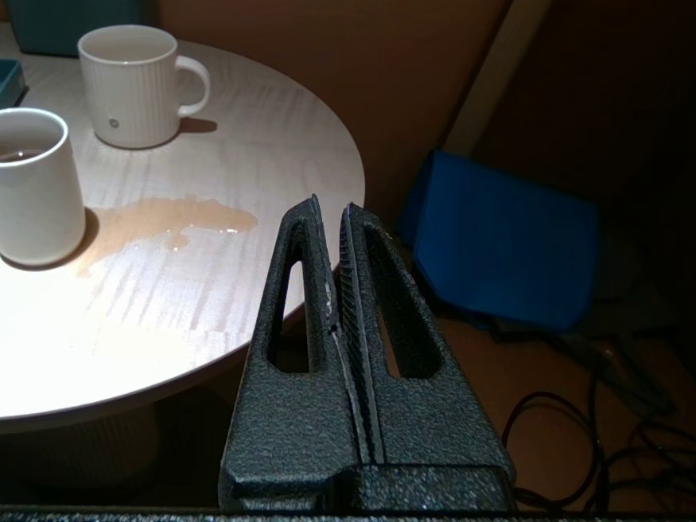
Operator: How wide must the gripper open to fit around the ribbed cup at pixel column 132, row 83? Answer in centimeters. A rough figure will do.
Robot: Approximately 12 centimeters.
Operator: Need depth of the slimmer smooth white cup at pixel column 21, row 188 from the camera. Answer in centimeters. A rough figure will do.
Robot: Roughly 34 centimeters.
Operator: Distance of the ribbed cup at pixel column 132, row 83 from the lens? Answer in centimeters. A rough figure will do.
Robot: 48 centimeters, roughly.
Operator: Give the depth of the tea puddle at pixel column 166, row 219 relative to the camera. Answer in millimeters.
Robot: It's 453 millimeters away.
